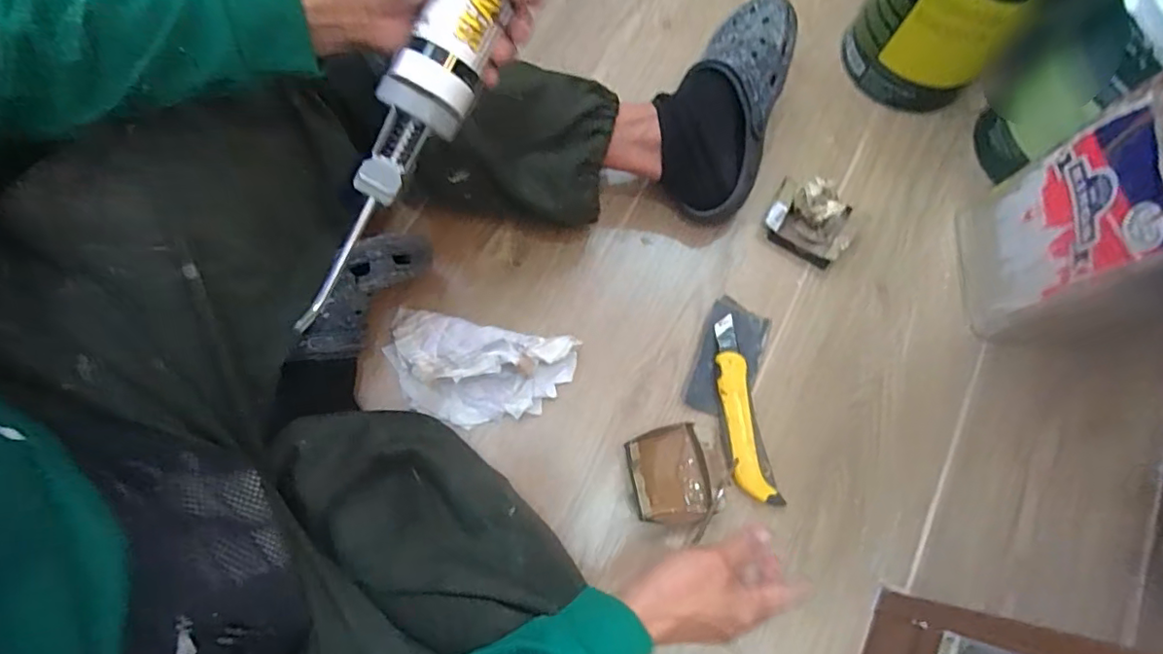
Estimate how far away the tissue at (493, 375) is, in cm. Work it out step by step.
Edges: (382, 348), (570, 382)
Real span ≈ 18.2 cm
Span in the image = √((570 − 382)² + (382 − 348)²) = 191 px
Focal length ≈ 580 px
Distance from the camera = focal length × real span ÷ span in the image = 580 × 18.2 ÷ 191 = 55.3 cm
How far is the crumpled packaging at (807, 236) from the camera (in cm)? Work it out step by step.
Edges: (774, 197), (853, 239)
Real span ≈ 9.7 cm
Span in the image = √((853 − 774)² + (239 − 197)²) = 89 px
Distance from the camera = focal length × real span ÷ span in the image = 580 × 9.7 ÷ 89 = 63.2 cm
